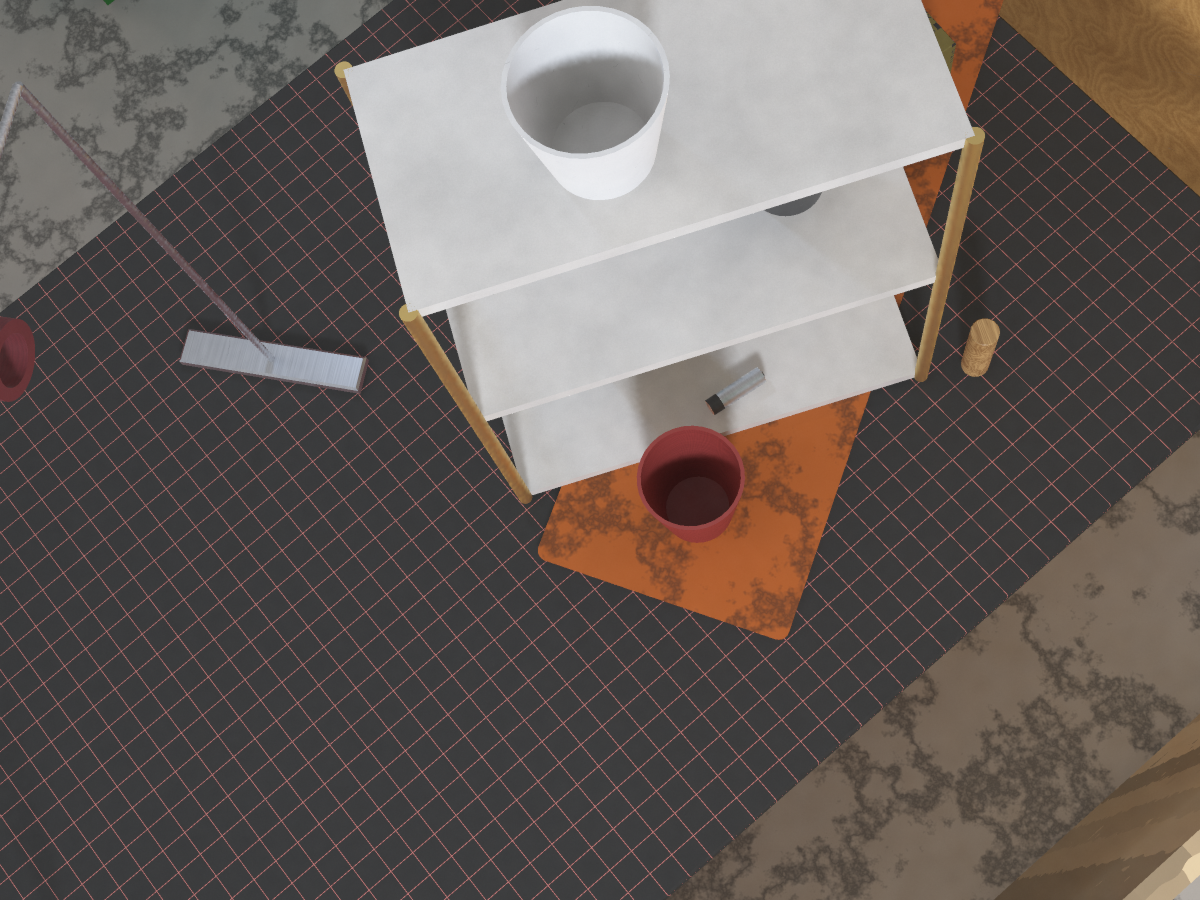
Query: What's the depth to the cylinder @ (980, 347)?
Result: I'd say 1.24 m.
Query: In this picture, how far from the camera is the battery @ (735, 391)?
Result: 1.30 m from the camera.
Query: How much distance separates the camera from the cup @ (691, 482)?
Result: About 1.30 m.
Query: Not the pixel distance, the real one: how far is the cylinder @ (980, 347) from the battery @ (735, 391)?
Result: Just about 0.19 m.
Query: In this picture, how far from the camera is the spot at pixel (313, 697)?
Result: 1.30 m.
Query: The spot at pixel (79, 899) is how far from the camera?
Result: Around 1.28 m.
